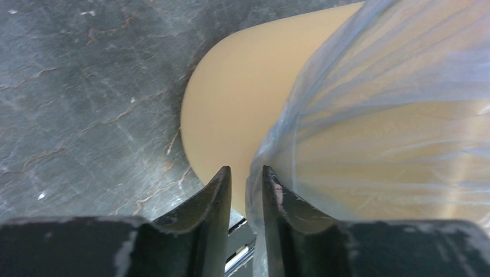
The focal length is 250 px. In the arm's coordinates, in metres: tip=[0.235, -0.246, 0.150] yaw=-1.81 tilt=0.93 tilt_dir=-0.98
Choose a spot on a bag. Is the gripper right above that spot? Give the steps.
Bag: pixel (375, 146)
Where the gripper would land: (153, 133)
Gap right in the image ≈ 0.032 m
Gap up in the image ≈ 0.020 m, after correcting for the viewing angle (in raw pixels, the point is below the landing spot)
Image right, in the arm's axes = (cos(yaw), sin(yaw)) = (cos(-1.81), sin(-1.81)) = (-0.237, -0.972)
Image up, in the arm's axes = (-sin(yaw), cos(yaw)) = (0.972, -0.237)
Move = gap right · image right + gap up · image up = 0.032 · (-0.237, -0.972) + 0.020 · (0.972, -0.237) = (0.012, -0.036) m
New position = tip + move = (0.235, -0.246) + (0.012, -0.036) = (0.247, -0.282) m
Distance to move = √(0.012² + (-0.036)²) = 0.038 m
Lined up (within 0.02 m)? 0.038 ≥ 0.02, so no
